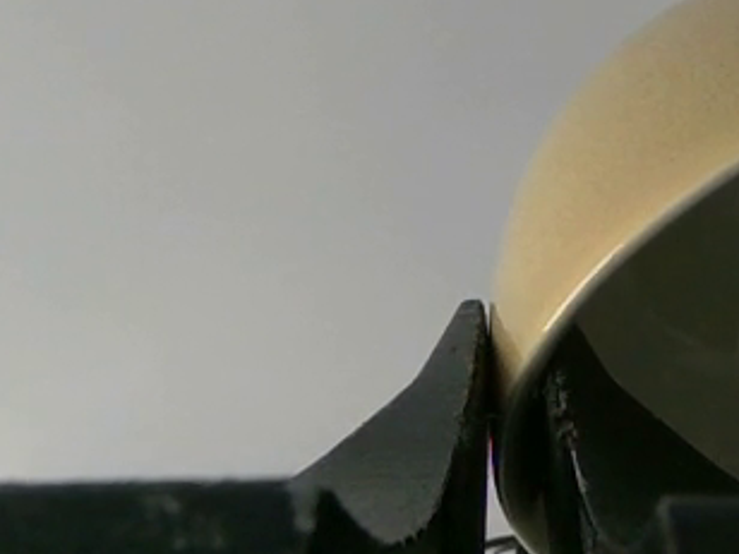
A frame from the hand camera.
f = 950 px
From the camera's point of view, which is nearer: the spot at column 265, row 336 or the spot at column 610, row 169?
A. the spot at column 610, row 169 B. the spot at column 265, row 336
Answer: A. the spot at column 610, row 169
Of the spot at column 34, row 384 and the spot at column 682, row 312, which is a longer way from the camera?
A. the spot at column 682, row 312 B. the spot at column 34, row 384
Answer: B. the spot at column 34, row 384
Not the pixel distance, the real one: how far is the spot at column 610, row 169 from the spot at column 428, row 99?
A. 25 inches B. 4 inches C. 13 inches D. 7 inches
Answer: C. 13 inches
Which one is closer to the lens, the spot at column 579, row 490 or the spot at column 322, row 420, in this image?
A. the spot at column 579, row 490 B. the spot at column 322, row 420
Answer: A. the spot at column 579, row 490
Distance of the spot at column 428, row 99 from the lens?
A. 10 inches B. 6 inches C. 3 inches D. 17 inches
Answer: D. 17 inches
